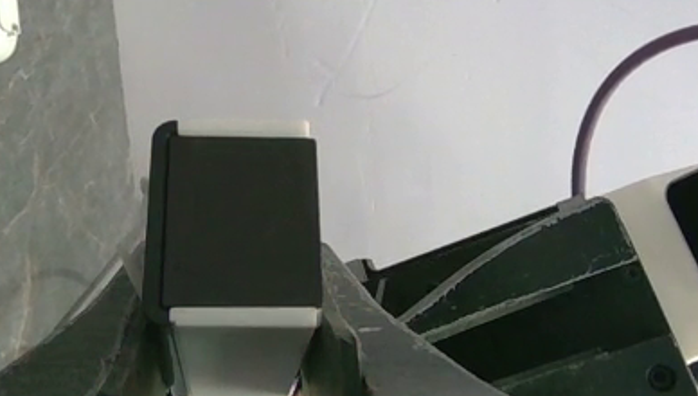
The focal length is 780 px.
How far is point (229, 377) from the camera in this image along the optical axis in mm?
119

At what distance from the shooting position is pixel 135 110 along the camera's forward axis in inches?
30.59

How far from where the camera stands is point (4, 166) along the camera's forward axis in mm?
436

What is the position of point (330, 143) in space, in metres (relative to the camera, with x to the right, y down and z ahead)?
(-0.022, -0.057, 0.803)

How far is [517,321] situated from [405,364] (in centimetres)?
17.0

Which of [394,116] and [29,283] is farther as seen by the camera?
[394,116]

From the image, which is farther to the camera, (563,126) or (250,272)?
(563,126)

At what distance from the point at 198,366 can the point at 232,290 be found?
0.88 inches

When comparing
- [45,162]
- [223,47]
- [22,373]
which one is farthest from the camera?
[223,47]

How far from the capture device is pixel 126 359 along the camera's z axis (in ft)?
0.29

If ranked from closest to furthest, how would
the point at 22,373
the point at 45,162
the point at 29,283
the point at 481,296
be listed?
the point at 22,373 → the point at 481,296 → the point at 29,283 → the point at 45,162

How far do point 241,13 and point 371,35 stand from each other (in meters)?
0.13

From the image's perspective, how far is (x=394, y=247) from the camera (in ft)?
2.73

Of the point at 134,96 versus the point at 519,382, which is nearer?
the point at 519,382

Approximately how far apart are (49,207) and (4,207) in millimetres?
78

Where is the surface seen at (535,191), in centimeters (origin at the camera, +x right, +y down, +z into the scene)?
(18.7, -0.8, 82.8)

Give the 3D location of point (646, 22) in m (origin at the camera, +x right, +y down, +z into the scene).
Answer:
(0.288, -0.173, 0.792)

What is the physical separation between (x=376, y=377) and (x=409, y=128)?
728mm

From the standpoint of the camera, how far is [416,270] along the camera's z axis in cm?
26.4

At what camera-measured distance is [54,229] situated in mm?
515

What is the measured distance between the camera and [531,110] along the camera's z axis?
2.653ft

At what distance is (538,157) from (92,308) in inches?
29.67

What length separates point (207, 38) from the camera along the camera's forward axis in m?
0.77
